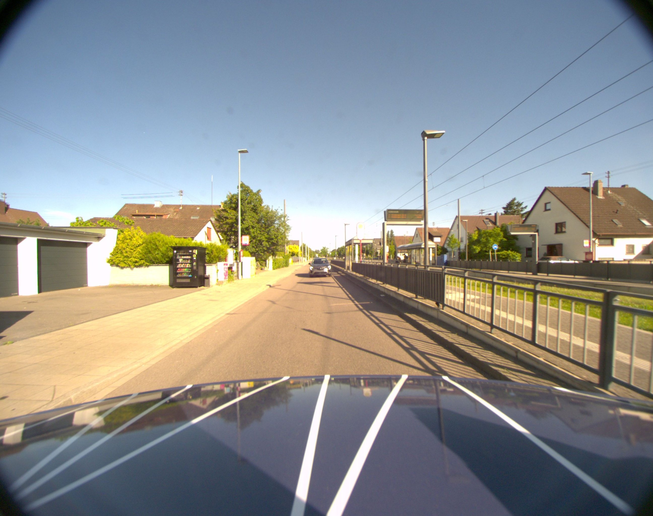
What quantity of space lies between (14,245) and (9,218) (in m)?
43.7

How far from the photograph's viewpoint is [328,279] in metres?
17.5

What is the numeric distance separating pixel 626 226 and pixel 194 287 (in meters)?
40.7

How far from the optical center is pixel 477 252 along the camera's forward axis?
32.2 m

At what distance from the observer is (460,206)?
1462 inches

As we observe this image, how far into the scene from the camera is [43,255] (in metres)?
9.10

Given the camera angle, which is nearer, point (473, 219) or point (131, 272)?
point (131, 272)

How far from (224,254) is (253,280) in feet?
12.3

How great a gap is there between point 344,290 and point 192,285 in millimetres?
7268

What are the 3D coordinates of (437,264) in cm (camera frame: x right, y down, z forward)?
(1259, 49, 2625)

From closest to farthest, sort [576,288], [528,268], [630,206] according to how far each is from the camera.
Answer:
1. [576,288]
2. [528,268]
3. [630,206]

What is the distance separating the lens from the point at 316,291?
37.9 feet

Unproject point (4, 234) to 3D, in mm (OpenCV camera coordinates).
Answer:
(-10837, -878, 7680)

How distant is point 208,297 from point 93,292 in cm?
531

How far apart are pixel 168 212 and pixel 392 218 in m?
39.5

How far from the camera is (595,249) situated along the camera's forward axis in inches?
941

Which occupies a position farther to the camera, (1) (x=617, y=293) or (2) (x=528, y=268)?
(2) (x=528, y=268)

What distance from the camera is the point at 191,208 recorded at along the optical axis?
3852cm

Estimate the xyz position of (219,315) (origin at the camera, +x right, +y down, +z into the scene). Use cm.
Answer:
(-336, 169, 712)

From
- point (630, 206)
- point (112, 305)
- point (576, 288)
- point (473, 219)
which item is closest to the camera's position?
point (112, 305)

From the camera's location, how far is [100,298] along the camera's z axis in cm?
884

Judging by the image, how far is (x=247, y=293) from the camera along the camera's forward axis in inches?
444

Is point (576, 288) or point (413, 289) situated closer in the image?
point (413, 289)
